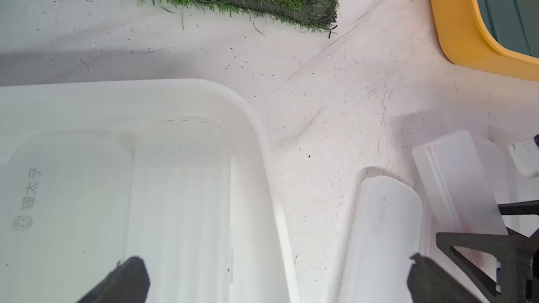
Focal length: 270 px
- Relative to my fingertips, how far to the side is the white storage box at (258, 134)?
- 1.8 cm left
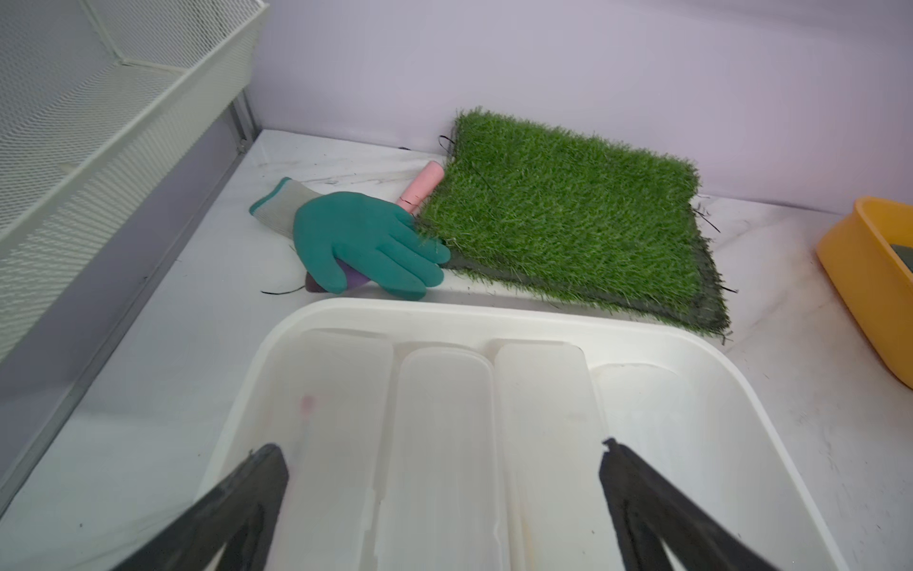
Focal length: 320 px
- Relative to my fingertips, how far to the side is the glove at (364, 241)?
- 8.7 cm left
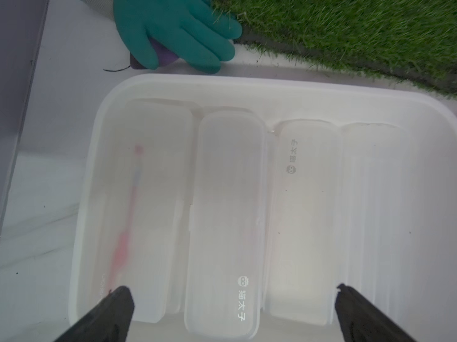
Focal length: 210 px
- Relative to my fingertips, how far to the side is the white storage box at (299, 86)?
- 5.9 cm right
